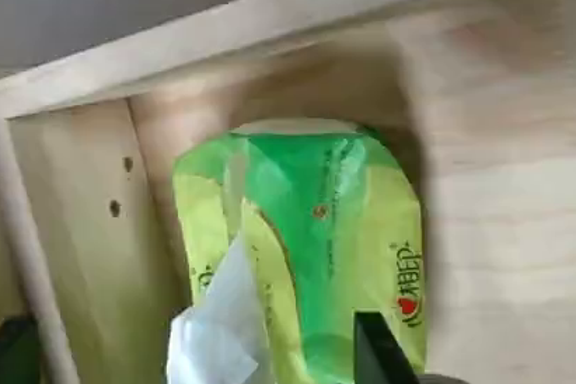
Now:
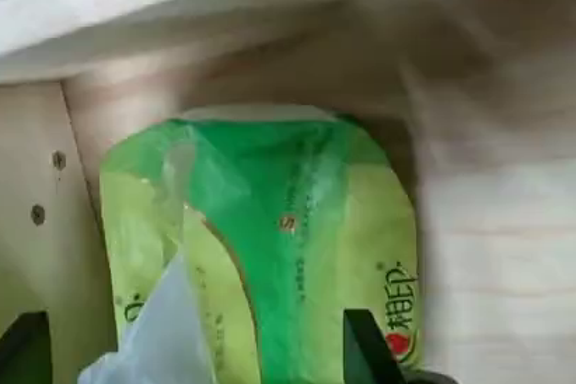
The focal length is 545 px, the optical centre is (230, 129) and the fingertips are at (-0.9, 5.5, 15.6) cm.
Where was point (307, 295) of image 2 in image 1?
[335, 268]
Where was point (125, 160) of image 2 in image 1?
[193, 165]
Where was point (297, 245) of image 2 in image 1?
[327, 230]
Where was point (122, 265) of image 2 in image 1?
[196, 245]
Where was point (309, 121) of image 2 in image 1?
[335, 133]
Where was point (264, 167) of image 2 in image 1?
[301, 170]
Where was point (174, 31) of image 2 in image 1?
[226, 63]
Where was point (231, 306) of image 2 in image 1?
[277, 276]
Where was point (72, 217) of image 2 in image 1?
[139, 210]
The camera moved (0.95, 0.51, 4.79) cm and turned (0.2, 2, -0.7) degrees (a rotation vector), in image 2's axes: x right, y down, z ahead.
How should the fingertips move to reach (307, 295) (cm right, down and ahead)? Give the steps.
Match in image 1: (335, 268)
Lens distortion: small
Corrected for the turn = (335, 268) rotated by (-0.2, -2, 0.7) degrees = (314, 270)
Shift in y = 270 - 295 = -25 px
Pixels from centre = 270 - 129 = 141 px
Depth = (focal length * move down - pixels from centre * move ahead) / shift = (545 * 0.51 - 141 * 4.79) / (-25) = (277.95 - 675.39) / (-25) = -397.44 / (-25) = 15.9 cm
Right of the camera = (x - centre x) * depth / focal length = (307 - 230) * 15.9 / 545 = 2.2 cm
Down from the camera = (y - centre y) * depth / focal length = (295 - 129) * 15.9 / 545 = 4.8 cm
Offset = (right, down, depth) - fingertips = (2.2, 4.8, 15.9) - (-0.9, 5.5, 15.6) = (3.1, -0.7, 0.3) cm
Between the fingers? maybe
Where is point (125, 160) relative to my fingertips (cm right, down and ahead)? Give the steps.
Match in image 1: (193, 165)
Lens distortion: small
Corrected for the turn = (193, 165) rotated by (-0.2, -2, 0.7) degrees = (173, 166)
Shift in x = 173 - 125 = 48 px
Pixels from centre = 173 - 230 = -57 px
Depth = (focal length * move right - pixels from centre * move ahead) / shift = (545 * 0.95 - (-57) * 4.79) / 48 = (517.75 - (-273.03)) / 48 = 790.78 / 48 = 16.5 cm
Right of the camera = (x - centre x) * depth / focal length = (125 - 230) * 16.5 / 545 = -3.2 cm
Down from the camera = (y - centre y) * depth / focal length = (160 - 129) * 16.5 / 545 = 0.9 cm
Offset = (right, down, depth) - fingertips = (-3.2, 0.9, 16.5) - (-0.9, 5.5, 15.6) = (-2.3, -4.6, 0.9) cm
Between the fingers? no
